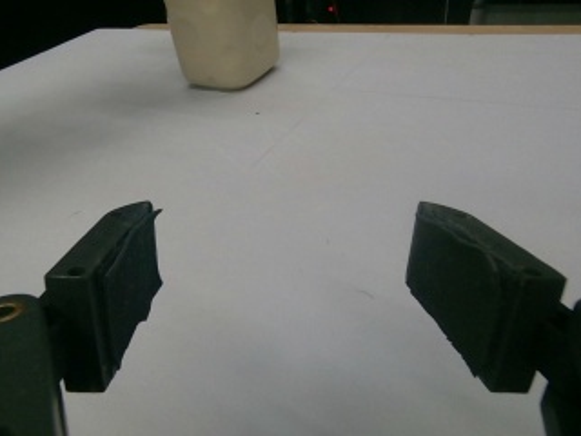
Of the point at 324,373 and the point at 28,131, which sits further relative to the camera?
the point at 28,131

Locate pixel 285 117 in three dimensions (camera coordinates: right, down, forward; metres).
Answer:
(-0.004, -0.079, 0.311)

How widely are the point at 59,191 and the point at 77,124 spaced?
0.114 metres

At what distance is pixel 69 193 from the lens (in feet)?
0.847

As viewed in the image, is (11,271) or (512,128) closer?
(11,271)

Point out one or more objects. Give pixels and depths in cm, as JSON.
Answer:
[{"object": "cup", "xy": [224, 42], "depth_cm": 32.9}]

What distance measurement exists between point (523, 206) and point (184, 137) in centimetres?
22.9

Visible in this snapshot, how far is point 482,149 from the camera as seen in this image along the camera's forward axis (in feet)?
0.816

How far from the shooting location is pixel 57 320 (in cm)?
6.7

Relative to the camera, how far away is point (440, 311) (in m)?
0.094

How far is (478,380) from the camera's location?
0.143 metres

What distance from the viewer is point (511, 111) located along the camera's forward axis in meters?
0.280

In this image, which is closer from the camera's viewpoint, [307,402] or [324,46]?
[307,402]

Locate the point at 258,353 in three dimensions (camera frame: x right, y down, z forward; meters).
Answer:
(-0.013, 0.054, 0.156)

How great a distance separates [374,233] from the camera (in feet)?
0.662

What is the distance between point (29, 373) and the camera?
0.050 m

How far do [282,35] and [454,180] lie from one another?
0.347 metres

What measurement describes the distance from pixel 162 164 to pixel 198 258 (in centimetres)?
10.6
